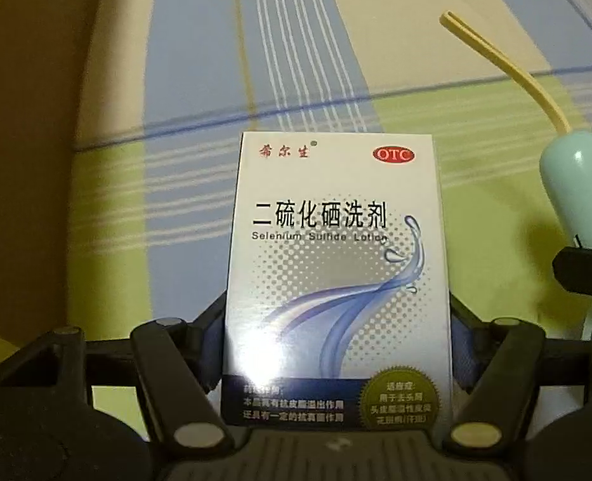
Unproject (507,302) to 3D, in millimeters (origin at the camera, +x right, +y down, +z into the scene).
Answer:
(109, 34, 227)

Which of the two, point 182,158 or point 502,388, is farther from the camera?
point 182,158

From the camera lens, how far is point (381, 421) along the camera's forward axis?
118 mm

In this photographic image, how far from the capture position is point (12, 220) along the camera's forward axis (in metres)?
0.185

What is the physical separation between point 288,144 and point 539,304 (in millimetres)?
167

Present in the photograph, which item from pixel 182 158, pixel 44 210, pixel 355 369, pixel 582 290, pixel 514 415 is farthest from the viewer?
pixel 182 158

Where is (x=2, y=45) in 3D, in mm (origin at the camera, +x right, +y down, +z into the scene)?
(-142, -86, 179)

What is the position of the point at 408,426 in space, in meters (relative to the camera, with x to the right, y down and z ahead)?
(0.029, 0.050, 0.117)

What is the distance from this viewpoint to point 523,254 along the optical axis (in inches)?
9.41

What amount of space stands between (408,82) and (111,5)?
254mm

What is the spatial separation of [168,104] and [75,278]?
0.126 m

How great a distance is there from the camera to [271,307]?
0.418ft

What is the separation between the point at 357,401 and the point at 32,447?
83 millimetres

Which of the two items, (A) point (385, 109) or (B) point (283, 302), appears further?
(A) point (385, 109)

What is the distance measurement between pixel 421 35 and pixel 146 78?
7.91 inches

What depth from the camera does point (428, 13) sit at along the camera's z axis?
327 millimetres

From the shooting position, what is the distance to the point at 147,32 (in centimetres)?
32.3

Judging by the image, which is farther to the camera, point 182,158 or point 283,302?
point 182,158

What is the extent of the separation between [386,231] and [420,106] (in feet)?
0.596

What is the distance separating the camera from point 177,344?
10.6 centimetres

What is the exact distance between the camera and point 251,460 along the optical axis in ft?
0.197

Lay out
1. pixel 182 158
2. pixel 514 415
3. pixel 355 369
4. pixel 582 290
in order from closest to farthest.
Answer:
pixel 514 415 < pixel 355 369 < pixel 582 290 < pixel 182 158

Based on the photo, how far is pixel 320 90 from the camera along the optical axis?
29.3 centimetres
